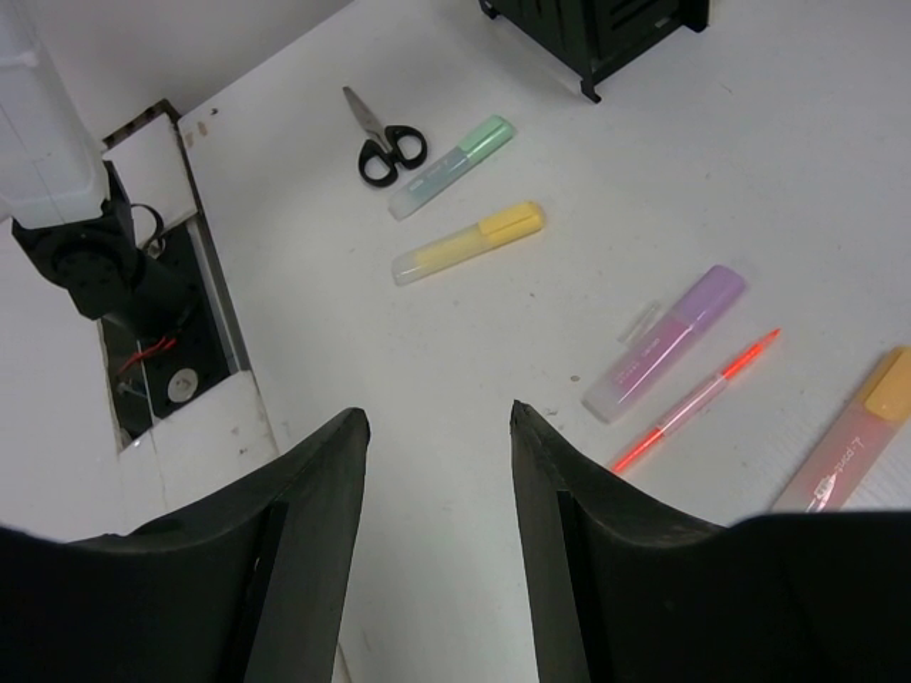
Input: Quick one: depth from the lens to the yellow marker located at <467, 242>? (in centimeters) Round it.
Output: 42 centimeters
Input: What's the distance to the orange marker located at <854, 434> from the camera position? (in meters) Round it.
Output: 0.28 meters
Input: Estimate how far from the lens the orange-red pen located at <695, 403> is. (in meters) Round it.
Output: 0.32 meters
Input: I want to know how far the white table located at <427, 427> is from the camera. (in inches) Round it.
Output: 15 inches
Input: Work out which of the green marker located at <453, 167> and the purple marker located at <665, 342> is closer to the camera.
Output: the purple marker
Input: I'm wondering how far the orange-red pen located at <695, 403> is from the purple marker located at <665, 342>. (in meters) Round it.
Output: 0.04 meters
